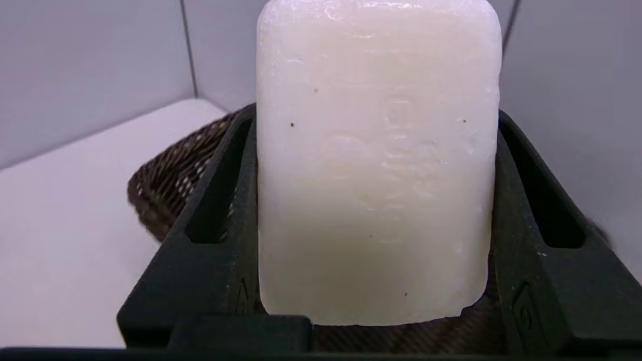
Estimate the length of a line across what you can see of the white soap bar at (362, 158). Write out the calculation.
True size ≈ 6.2 cm
Opposite edges: (258, 158), (494, 158)
Apparent size = 494 - 258 = 236 px
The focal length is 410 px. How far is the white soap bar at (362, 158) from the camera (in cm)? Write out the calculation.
Distance = focal length × true size / apparent size = 410 × 6.2 / 236 = 10.8 cm
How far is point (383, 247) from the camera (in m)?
0.108
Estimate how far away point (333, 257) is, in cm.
10.9
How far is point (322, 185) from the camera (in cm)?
10.6
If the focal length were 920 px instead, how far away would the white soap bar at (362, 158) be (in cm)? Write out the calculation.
Distance = focal length × true size / apparent size = 920 × 6.2 / 236 = 24.2 cm
